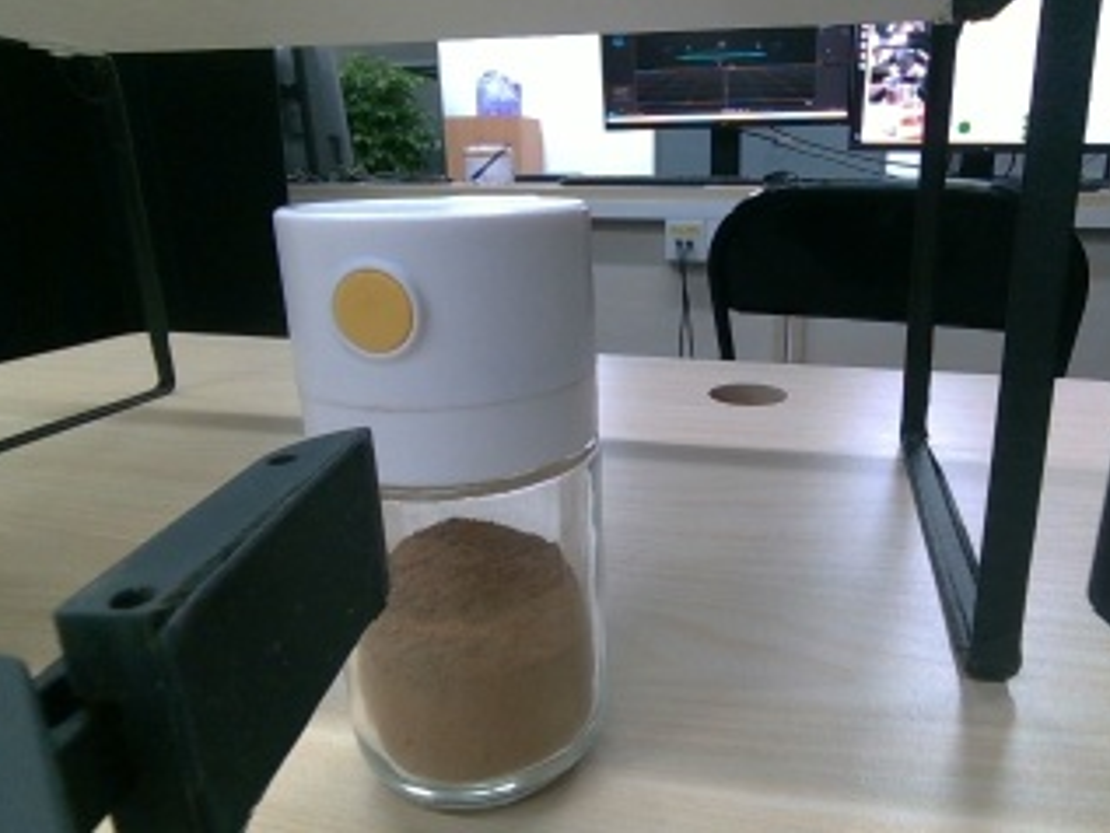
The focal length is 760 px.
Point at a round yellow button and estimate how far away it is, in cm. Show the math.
Position in the image: (372, 299)
Opposite edges: (343, 280), (405, 341)
Size in the image = √((405 − 343)² + (341 − 280)²) = 87 px
True size ≈ 1.4 cm
Distance from the camera = focal length × true size ÷ size in the image = 760 × 1.4 ÷ 87 = 12.2 cm
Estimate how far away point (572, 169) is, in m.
4.652
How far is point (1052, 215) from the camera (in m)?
0.173
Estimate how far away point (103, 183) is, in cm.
143.5
